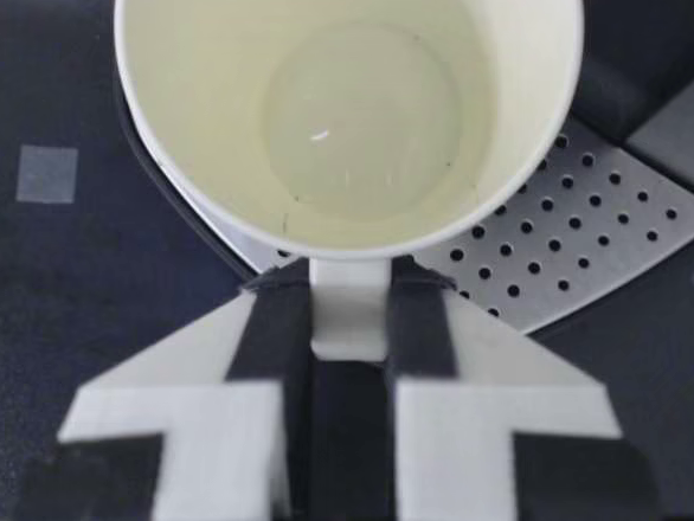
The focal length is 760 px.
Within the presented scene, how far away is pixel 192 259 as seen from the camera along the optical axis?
0.801ft

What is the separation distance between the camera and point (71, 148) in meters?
0.250

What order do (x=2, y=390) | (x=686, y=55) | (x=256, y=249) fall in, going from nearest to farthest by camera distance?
(x=686, y=55) → (x=256, y=249) → (x=2, y=390)

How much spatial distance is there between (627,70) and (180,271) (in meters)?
0.145

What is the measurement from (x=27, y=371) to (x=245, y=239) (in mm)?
89

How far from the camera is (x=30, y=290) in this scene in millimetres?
243

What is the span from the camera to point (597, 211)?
0.214 m

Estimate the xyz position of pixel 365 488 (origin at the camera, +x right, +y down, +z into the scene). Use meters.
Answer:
(0.006, 0.071, 0.233)

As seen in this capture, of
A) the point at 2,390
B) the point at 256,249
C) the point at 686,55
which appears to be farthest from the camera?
the point at 2,390

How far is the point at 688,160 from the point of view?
20.7cm

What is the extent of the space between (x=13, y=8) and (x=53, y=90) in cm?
3.3

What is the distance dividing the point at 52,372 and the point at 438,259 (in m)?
0.127

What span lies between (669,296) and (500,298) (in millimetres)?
69

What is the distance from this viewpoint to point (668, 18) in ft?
0.557

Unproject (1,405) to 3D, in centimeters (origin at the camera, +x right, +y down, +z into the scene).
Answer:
(-10.9, 4.6, 23.7)

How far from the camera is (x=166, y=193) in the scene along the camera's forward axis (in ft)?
0.763

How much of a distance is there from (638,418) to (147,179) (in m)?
0.175

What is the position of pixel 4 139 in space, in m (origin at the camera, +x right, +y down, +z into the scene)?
(-0.114, -0.040, 0.250)

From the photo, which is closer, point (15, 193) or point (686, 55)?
point (686, 55)

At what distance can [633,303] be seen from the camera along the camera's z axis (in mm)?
242

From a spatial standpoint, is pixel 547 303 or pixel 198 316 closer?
pixel 547 303

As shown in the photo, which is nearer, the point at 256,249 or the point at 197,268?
the point at 256,249

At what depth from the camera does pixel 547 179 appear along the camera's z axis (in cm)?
21.5
